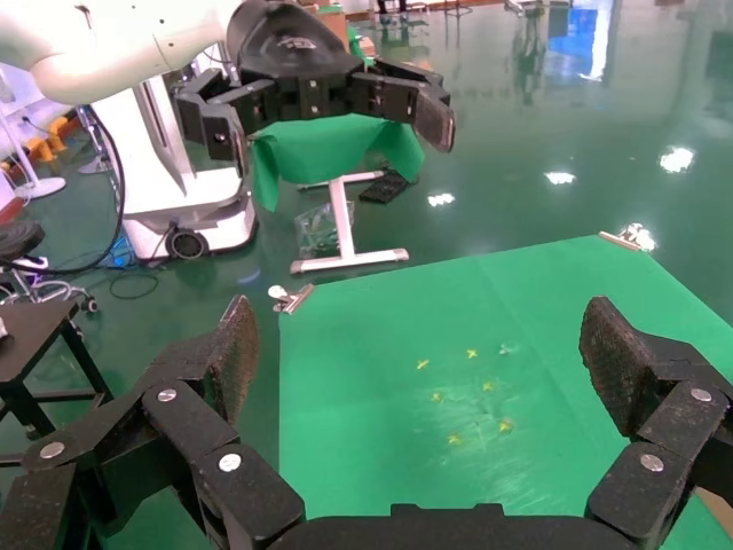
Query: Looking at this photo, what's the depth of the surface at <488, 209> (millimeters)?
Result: 2465mm
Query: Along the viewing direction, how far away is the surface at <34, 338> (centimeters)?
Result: 123.0cm
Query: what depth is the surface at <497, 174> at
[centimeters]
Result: 275.7cm
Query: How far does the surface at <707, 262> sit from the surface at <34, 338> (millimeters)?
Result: 2199mm
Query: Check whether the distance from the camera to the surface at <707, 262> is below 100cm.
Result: No
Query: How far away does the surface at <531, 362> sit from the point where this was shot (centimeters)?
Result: 63.5cm
